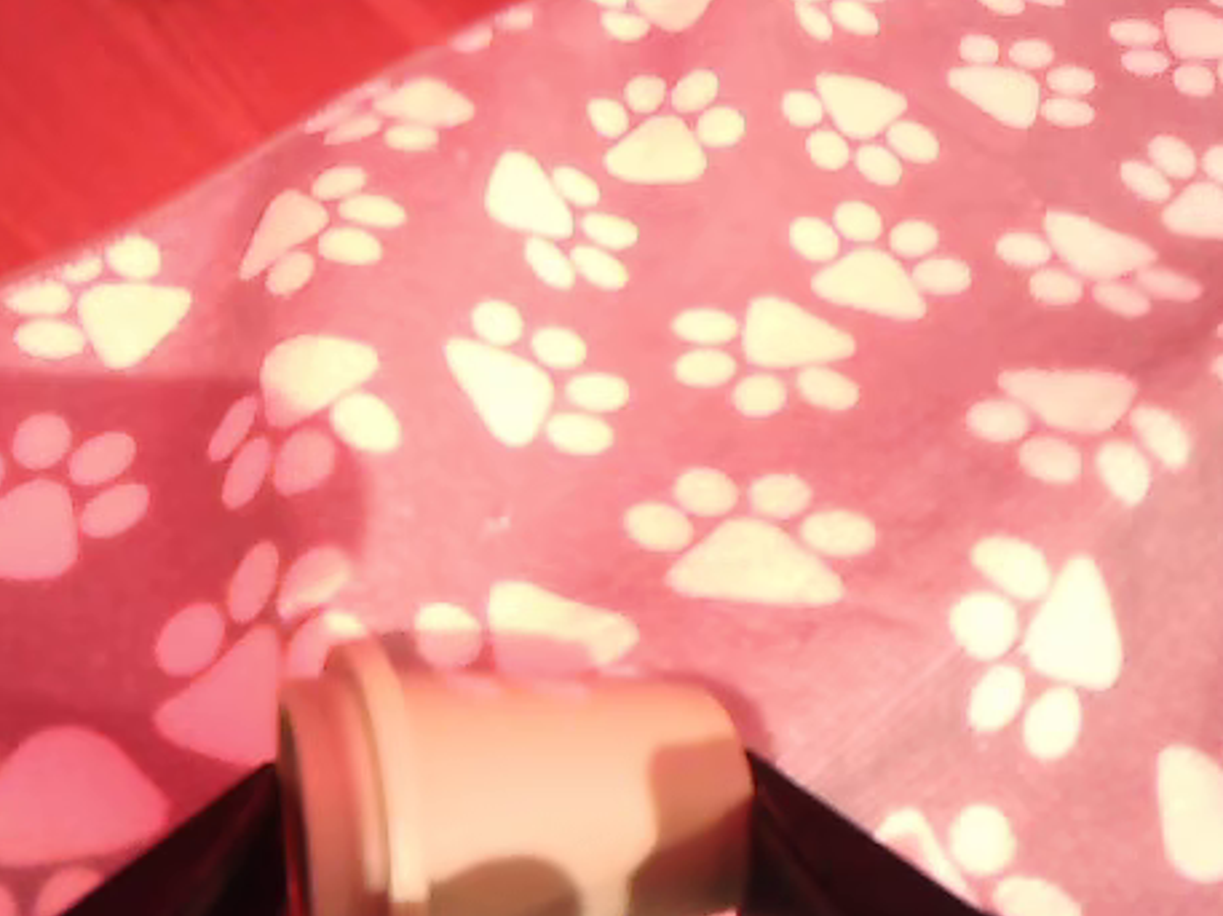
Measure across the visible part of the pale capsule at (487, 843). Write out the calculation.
Real size ≈ 4.3 cm
Endpoints: (299, 870), (750, 807)
Size in pixels = sqrt((750 - 299)^2 + (870 - 807)^2) = 455 px
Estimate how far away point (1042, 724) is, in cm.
17.8
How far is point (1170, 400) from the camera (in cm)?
21.5
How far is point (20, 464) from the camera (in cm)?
19.0
